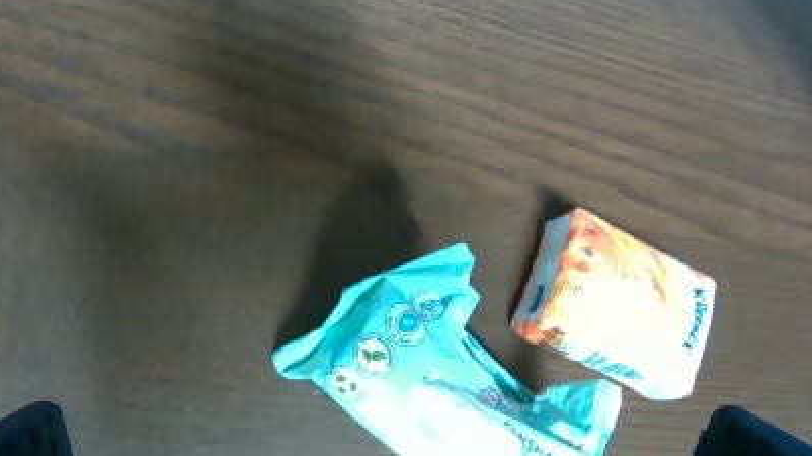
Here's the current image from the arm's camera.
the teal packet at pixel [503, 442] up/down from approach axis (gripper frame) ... 8.8 centimeters down.
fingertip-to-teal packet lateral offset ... 4.0 centimeters to the right.
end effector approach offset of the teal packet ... 8.6 centimeters.
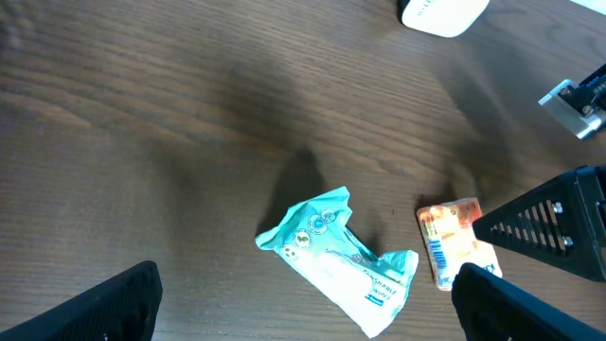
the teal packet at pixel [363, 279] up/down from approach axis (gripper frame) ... 8.8 centimeters down.
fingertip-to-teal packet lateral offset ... 4.0 centimeters to the right.
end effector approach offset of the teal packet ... 8.6 centimeters.
